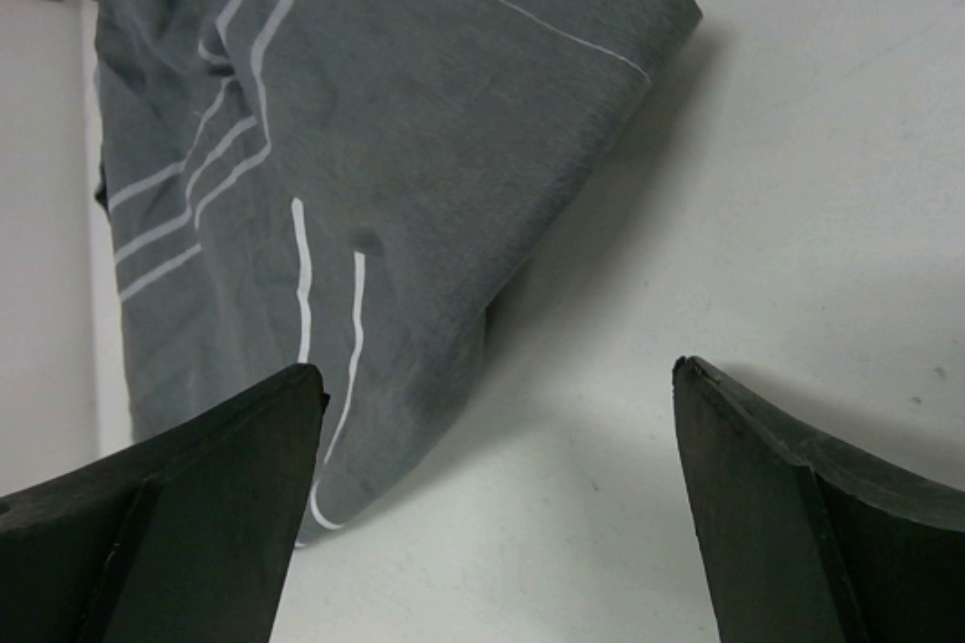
Check the distance from my fingertips to the cloth @ (356, 55).
(1) 7.0 cm
(2) 13.6 cm
-> 2
